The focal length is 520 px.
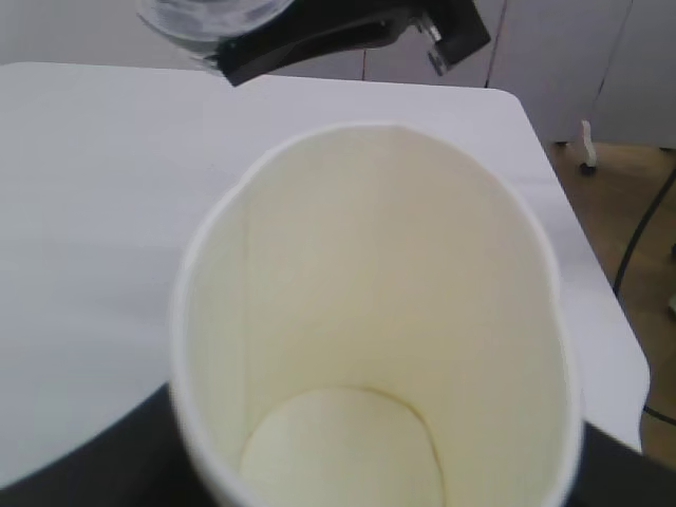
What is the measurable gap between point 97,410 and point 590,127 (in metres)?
1.646

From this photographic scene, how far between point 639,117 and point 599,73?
0.726 ft

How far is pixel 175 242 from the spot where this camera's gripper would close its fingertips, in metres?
0.254

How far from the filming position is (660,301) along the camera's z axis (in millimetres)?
1197

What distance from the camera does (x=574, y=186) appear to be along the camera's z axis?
1.551 meters

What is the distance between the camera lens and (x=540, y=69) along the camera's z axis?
4.760 feet

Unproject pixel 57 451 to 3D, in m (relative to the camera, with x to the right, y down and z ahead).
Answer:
(-0.123, 0.095, 0.231)

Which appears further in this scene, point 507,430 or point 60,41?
point 60,41

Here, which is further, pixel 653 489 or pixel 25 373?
pixel 25 373

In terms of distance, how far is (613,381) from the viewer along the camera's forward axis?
27.2cm

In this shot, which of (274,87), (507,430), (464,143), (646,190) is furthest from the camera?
(646,190)

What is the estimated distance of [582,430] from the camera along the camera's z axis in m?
0.075

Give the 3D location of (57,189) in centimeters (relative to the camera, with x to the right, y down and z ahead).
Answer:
(-20.9, -3.5, 39.1)

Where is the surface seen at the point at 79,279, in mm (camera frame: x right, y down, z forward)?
(-156, 26, 317)

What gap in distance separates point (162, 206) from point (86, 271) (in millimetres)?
77

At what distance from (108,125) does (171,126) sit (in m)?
0.056

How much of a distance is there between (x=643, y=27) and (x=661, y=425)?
102.4cm

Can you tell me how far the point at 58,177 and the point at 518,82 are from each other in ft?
4.419

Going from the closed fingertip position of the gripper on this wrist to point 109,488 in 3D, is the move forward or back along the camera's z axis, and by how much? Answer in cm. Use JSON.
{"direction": "back", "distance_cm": 5.6}

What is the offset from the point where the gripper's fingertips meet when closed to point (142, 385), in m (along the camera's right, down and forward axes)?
(-0.099, 0.042, 0.139)

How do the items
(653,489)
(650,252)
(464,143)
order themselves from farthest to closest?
(650,252) > (464,143) > (653,489)

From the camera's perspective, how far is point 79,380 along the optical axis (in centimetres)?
26.0

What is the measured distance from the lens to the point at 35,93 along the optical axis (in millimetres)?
523

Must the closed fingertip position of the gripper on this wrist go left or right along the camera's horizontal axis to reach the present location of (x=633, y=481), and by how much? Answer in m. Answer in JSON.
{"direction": "right", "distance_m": 0.034}

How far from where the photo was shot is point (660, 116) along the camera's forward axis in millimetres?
1566

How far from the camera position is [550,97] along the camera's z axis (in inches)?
59.30

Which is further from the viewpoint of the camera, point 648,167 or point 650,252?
point 648,167
